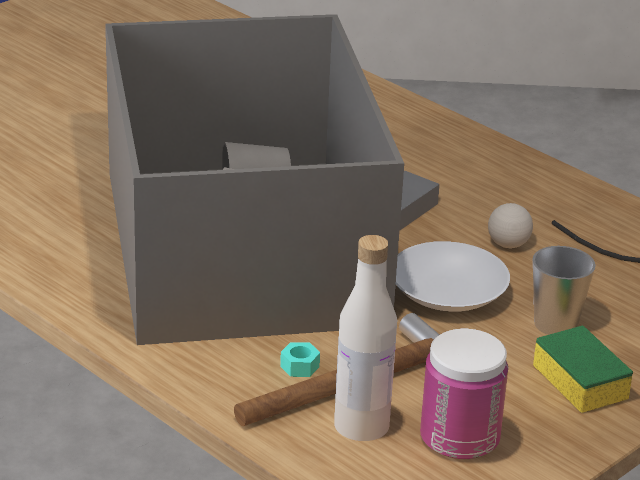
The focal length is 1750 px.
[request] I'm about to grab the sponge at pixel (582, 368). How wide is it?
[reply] approx. 0.08 metres
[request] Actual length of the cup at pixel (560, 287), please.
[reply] approx. 0.10 metres
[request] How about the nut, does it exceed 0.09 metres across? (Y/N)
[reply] N
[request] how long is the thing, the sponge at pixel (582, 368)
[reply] approx. 0.11 metres
